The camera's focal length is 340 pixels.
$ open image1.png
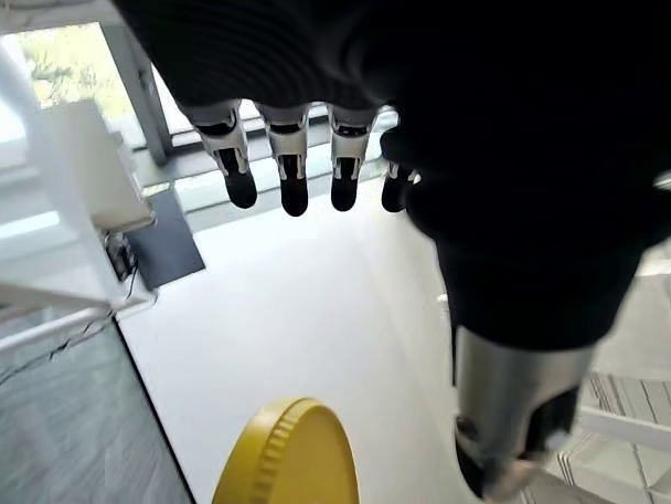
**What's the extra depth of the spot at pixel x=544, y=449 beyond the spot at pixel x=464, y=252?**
about 27 mm

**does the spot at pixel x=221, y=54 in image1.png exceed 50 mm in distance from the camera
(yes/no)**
yes

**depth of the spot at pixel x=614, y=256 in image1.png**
about 67 mm

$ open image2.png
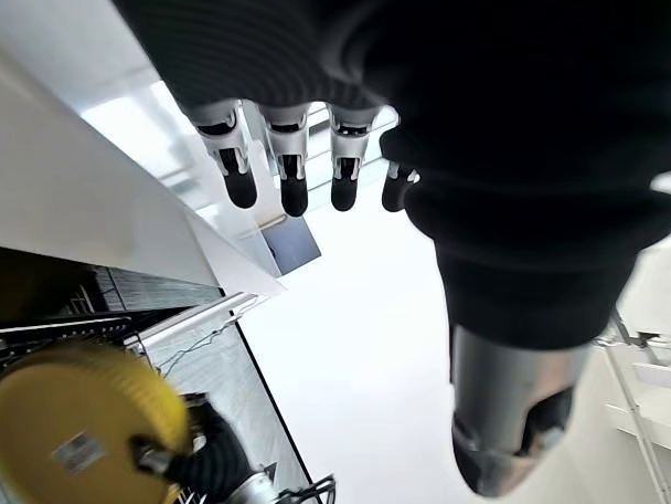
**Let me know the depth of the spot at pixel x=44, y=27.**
about 77 mm

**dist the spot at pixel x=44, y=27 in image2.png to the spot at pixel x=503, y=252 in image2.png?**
about 107 mm

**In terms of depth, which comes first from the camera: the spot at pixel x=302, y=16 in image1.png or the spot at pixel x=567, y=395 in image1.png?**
the spot at pixel x=302, y=16 in image1.png

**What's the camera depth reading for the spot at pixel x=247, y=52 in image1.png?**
about 82 mm

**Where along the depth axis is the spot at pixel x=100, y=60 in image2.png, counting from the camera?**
about 100 mm

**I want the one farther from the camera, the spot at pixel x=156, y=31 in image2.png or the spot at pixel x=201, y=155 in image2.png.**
the spot at pixel x=201, y=155 in image2.png

